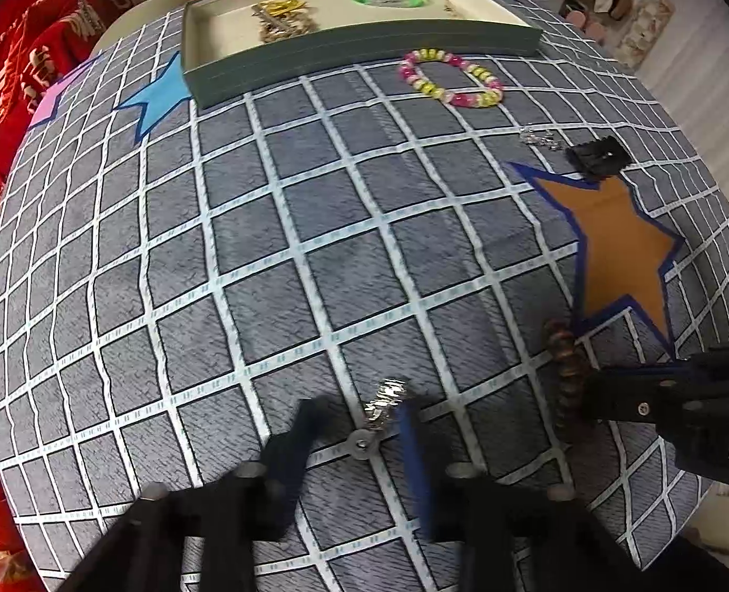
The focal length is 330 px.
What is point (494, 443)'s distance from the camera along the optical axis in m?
0.120

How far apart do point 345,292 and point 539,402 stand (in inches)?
3.95

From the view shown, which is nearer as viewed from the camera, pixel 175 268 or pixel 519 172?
pixel 175 268

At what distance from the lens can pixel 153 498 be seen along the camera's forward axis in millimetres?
57

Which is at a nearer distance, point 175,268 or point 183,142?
point 175,268

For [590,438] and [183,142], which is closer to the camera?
[590,438]

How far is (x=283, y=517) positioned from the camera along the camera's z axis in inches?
2.47

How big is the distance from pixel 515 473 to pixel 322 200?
0.155 m

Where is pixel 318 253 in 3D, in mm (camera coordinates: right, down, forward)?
(-20, -19, 143)

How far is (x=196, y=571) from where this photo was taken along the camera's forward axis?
0.318 ft

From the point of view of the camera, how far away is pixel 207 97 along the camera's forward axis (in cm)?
17.1

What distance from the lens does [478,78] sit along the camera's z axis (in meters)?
0.193

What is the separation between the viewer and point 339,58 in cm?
18.3

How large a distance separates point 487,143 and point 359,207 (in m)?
0.093

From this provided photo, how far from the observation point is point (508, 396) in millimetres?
126

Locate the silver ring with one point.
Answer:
[384,396]

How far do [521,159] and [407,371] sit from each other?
142 mm

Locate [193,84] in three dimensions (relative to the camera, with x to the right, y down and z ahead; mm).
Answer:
(-107, -139, 155)
